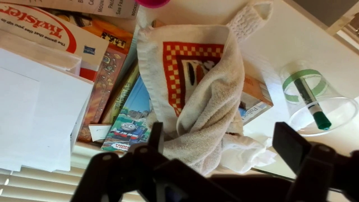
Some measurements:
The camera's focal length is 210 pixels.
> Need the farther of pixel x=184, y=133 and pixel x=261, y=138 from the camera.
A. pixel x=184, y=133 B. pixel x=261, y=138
B
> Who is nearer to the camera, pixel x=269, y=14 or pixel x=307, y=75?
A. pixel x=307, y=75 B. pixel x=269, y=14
B
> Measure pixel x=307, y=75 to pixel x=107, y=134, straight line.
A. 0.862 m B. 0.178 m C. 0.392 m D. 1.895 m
C
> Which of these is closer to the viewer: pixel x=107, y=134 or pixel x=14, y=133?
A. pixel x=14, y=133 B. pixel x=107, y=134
A
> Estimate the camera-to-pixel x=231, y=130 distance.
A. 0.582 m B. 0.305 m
B
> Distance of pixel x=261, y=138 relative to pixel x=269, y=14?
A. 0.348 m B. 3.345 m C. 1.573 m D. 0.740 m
A
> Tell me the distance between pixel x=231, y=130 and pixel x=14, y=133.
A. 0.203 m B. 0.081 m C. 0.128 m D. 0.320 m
D
